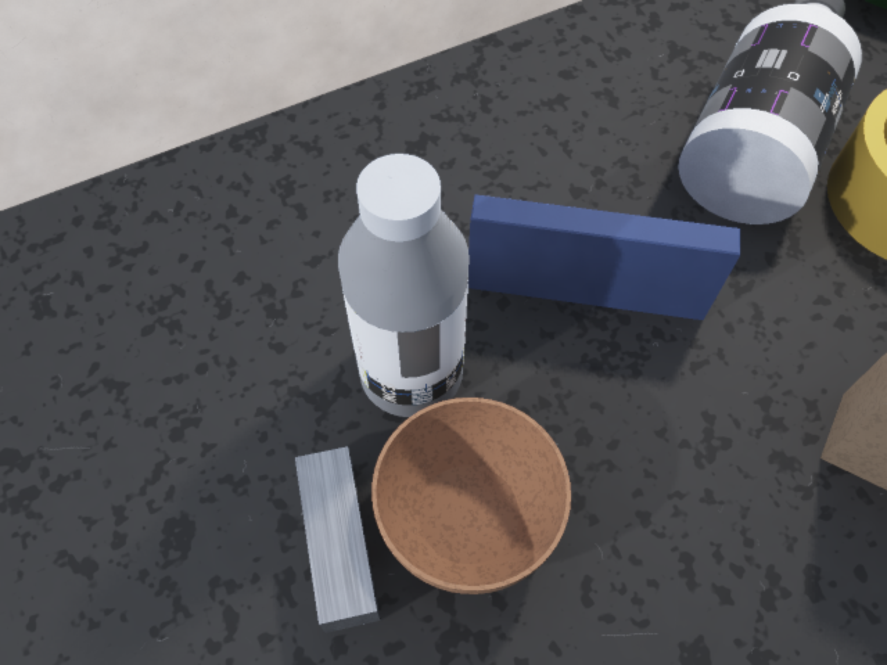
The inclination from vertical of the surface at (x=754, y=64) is 56°.
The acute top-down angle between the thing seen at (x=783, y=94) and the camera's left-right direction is 62°.
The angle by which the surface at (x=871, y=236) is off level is 90°.
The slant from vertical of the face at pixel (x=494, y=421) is 16°.
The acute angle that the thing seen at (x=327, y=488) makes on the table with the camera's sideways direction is 77°.
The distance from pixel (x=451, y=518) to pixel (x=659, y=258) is 6.3 inches.
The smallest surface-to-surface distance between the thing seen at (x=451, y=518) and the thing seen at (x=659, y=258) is 3.2 inches.
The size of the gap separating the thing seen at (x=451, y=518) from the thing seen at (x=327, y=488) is 0.3 inches.
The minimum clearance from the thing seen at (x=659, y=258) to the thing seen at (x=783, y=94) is 2.2 inches.
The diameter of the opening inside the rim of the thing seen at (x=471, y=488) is 3.2 inches.
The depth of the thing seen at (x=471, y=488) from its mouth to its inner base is 1.5 inches.
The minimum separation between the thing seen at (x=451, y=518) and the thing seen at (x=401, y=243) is 0.5 inches.
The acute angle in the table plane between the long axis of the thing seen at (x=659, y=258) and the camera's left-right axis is 9°.
